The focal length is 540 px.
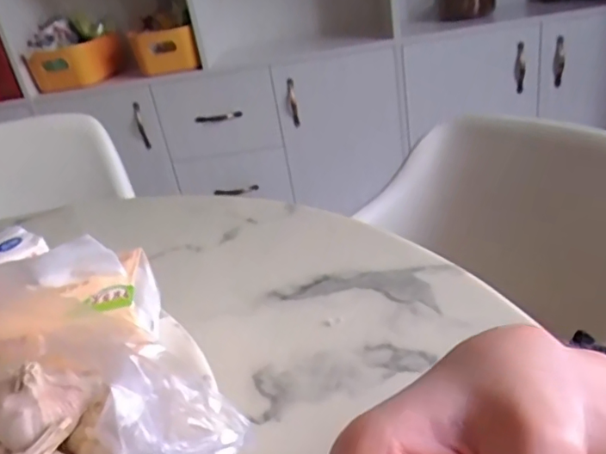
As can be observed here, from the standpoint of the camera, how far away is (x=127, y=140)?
5.490ft

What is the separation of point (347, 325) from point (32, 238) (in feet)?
1.061

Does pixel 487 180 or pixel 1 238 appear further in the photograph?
pixel 487 180

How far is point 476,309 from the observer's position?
0.526 m

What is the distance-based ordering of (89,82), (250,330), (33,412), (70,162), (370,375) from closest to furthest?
1. (33,412)
2. (370,375)
3. (250,330)
4. (70,162)
5. (89,82)

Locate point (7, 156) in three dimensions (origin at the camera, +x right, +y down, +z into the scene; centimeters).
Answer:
(-63.2, -15.0, 114.6)

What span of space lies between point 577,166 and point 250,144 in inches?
39.05

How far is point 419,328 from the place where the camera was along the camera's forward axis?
1.669ft

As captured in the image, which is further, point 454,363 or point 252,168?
point 252,168

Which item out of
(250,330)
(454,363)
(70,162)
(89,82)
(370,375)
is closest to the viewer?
(454,363)

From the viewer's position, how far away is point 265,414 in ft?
1.456

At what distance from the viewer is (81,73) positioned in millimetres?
1584

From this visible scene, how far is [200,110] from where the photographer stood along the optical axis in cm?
161.5

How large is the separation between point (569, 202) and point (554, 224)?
0.091m

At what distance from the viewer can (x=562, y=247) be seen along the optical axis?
1207 millimetres

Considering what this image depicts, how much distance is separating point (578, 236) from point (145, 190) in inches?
49.40

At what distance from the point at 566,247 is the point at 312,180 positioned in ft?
2.634

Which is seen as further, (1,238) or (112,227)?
(112,227)

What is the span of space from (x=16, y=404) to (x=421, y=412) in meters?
0.296

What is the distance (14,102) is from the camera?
1.608 m

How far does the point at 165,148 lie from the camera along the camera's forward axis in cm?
168.6

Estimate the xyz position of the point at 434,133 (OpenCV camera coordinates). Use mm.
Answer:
(244, -174, 995)

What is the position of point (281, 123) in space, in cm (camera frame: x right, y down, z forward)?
(-6.7, -31.5, 162.4)
